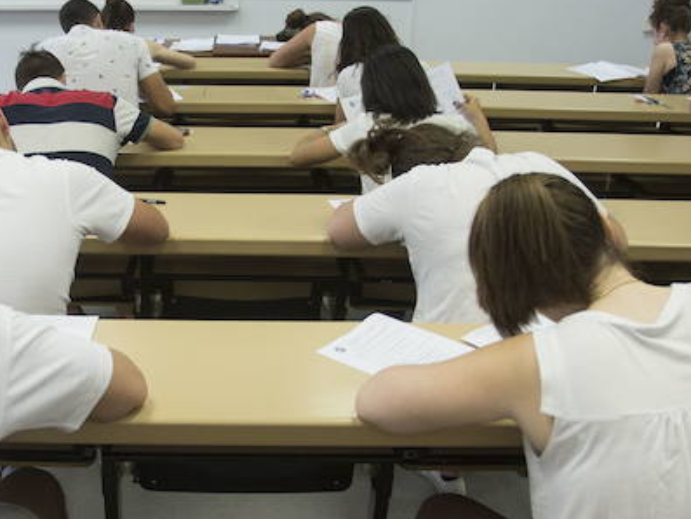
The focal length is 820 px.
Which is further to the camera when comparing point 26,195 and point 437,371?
point 26,195

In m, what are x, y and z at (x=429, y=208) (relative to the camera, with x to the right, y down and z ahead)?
(0.18, -0.11, 1.97)

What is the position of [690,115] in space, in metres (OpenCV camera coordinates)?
(1.59, -0.67, 4.32)

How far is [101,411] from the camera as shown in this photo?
1.26 m

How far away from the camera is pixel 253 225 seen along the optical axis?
2238mm

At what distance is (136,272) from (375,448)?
124 cm

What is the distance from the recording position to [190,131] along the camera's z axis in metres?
3.34

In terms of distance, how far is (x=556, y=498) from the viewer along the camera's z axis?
3.69 ft

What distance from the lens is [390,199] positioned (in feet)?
6.68

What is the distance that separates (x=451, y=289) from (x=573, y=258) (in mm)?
754

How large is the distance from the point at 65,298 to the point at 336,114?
2.35m

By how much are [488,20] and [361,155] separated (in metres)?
5.28

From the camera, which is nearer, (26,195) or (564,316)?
(564,316)

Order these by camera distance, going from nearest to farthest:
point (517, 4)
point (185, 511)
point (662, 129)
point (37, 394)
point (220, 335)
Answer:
point (37, 394), point (220, 335), point (185, 511), point (662, 129), point (517, 4)

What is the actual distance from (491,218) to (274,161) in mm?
1814

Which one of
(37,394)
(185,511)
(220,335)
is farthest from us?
(185,511)

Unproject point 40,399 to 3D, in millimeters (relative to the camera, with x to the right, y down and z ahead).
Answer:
(-416, 191, 1068)

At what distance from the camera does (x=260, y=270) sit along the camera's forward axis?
2.77 meters

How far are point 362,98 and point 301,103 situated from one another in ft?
4.74

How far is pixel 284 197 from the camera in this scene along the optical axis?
2.49 meters

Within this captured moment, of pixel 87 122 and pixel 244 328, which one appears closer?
pixel 244 328

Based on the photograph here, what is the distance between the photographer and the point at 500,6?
733 cm

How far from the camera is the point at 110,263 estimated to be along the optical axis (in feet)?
8.39
